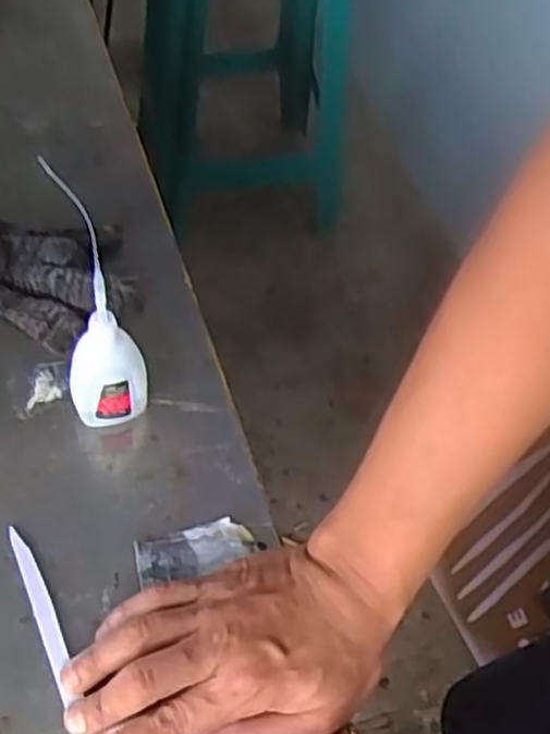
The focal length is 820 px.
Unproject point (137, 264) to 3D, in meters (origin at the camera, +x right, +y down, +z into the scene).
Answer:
(-0.094, -0.069, 0.565)

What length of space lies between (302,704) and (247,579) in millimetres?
67

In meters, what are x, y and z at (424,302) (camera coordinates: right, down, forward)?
(0.285, -0.120, 1.658)

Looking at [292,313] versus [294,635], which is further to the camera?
[292,313]

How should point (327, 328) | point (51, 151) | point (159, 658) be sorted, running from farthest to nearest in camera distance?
point (327, 328) → point (51, 151) → point (159, 658)

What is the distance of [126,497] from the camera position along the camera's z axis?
461mm

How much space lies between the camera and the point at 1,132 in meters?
0.68

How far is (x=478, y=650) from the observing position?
1167mm

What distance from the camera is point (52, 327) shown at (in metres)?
0.53

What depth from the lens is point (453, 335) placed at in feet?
1.21

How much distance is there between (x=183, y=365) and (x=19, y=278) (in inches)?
4.90

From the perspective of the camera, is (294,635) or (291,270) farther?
(291,270)

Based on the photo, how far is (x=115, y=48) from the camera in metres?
2.39

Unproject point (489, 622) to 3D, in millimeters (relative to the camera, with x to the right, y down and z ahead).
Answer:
(300, 359, 1152)

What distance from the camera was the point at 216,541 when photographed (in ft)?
1.47

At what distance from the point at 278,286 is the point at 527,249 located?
1368 millimetres

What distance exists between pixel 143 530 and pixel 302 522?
0.90 metres

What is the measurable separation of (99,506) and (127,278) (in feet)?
0.55

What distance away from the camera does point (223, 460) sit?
482 millimetres

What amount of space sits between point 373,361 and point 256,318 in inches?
9.97

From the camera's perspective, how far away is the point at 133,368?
0.47 m

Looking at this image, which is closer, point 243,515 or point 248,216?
point 243,515

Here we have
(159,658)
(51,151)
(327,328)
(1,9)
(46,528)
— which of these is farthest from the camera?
(327,328)
